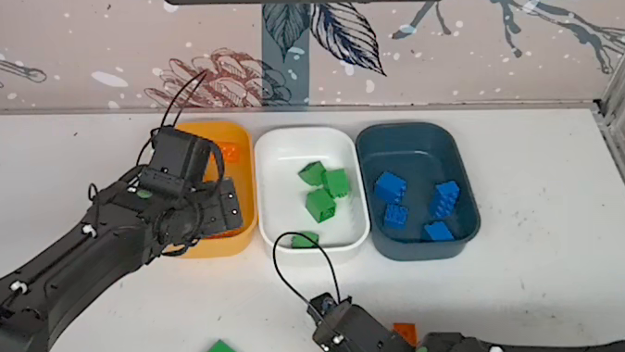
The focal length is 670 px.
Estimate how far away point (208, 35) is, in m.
1.16
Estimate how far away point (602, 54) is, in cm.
119.2
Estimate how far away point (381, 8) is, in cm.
113.5
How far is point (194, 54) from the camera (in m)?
1.19
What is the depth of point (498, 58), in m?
1.21
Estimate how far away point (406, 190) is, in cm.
109.3
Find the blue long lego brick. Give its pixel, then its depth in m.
(445, 194), 1.034 m
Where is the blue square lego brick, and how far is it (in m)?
(391, 188), 1.087 m
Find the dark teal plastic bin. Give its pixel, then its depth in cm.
(422, 205), 108.6 cm
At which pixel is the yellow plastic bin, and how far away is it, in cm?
(234, 132), 112.8 cm
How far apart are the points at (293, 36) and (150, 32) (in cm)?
24.8
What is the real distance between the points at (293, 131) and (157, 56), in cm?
28.4
